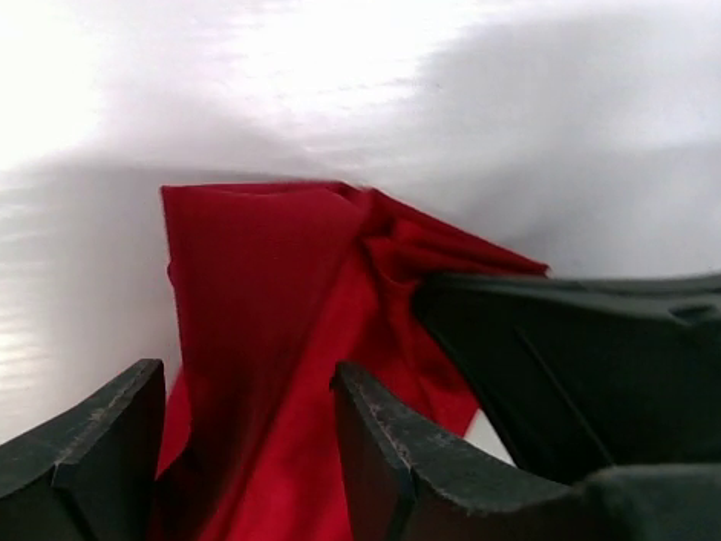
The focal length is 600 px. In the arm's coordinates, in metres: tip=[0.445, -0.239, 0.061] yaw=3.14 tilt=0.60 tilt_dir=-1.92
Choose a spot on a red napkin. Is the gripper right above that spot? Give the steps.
Red napkin: pixel (296, 278)
Spot straight below the gripper: (223, 316)
Offset right in the image ~ 0.023 m
Offset up in the image ~ 0.011 m
Image right, in the arm's axes = (cos(yaw), sin(yaw)) = (cos(3.14), sin(3.14)) = (-1.000, 0.002)
Image up, in the arm's axes = (-sin(yaw), cos(yaw)) = (-0.002, -1.000)
Move = offset right * image right + offset up * image up = 0.023 * (-1.000, 0.002) + 0.011 * (-0.002, -1.000) = (-0.023, -0.011) m
New position = tip + move = (0.445, -0.239) + (-0.023, -0.011) = (0.422, -0.250) m
Length of the move = sqrt((-0.023)**2 + (-0.011)**2) = 0.025 m
Lined up (within 0.02 m)? 0.025 >= 0.02, so no
